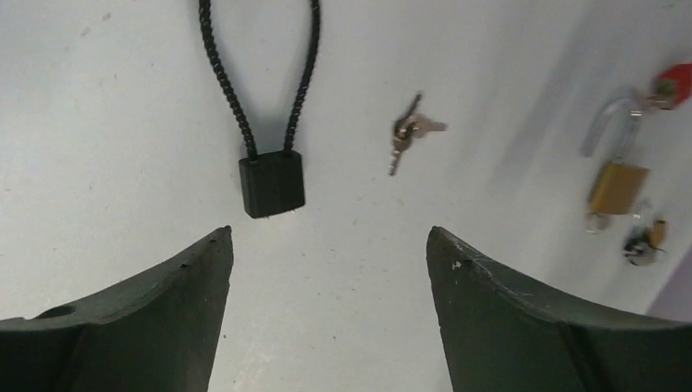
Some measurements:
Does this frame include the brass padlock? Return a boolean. true
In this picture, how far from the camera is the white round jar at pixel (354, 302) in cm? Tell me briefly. I can't see the white round jar here.
